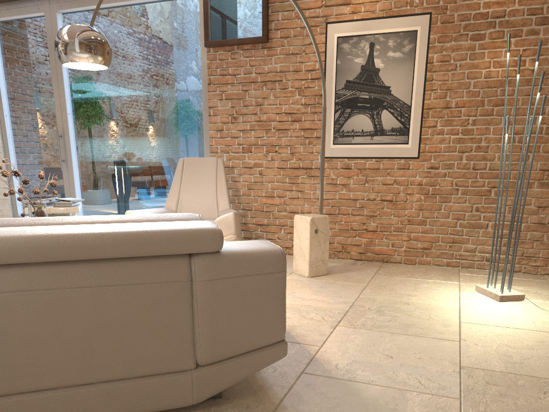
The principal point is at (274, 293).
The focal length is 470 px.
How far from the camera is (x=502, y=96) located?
12.8 ft

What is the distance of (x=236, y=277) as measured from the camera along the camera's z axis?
5.61 ft

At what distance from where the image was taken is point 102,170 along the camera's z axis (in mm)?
5633

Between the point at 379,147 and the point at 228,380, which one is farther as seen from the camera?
the point at 379,147

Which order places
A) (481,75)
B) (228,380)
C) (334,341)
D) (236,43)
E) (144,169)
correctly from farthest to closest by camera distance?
1. (144,169)
2. (236,43)
3. (481,75)
4. (334,341)
5. (228,380)

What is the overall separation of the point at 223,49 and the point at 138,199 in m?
1.95

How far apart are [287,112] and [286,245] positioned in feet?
4.32

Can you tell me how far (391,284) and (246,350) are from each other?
2287 millimetres

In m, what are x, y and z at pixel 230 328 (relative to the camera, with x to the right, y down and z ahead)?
(-0.17, 0.13, 1.76)

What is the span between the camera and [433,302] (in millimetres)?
3314

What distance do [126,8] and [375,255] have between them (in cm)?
374

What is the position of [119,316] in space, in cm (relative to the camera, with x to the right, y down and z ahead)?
(-54, 8, 162)

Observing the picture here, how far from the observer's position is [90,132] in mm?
5558

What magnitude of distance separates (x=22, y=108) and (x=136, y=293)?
5483mm

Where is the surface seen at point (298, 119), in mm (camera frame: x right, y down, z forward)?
(238, -1694, 4557)

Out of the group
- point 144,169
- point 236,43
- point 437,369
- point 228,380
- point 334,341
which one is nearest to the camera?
point 228,380

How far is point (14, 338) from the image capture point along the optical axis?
1527 mm

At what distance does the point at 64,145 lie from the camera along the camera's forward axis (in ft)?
18.6

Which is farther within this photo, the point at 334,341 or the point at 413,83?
the point at 413,83

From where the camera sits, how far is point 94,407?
1.68m

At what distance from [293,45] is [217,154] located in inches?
50.6

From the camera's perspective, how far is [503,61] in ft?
12.6

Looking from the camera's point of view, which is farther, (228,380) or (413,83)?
(413,83)
